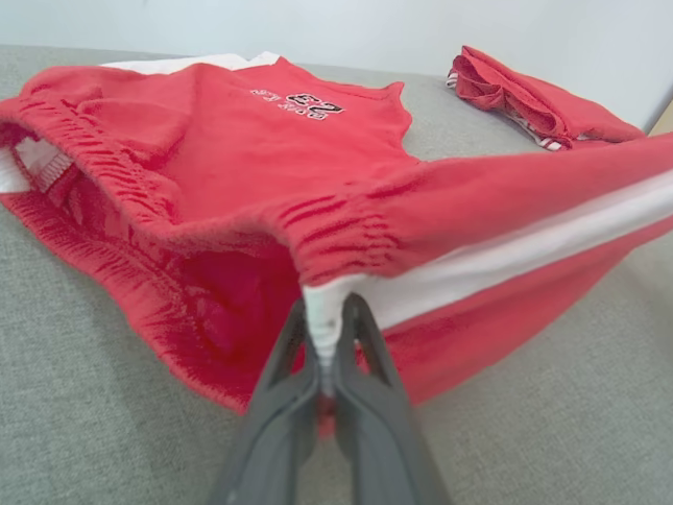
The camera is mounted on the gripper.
The spot at pixel <498, 473> has a depth from the camera of 8.0in.
Relative to the camera, the spot at pixel <330, 153> sits at a depth of 12.6in.
From the viewpoint of this photo, the spot at pixel <645, 101> is 46.9in away.
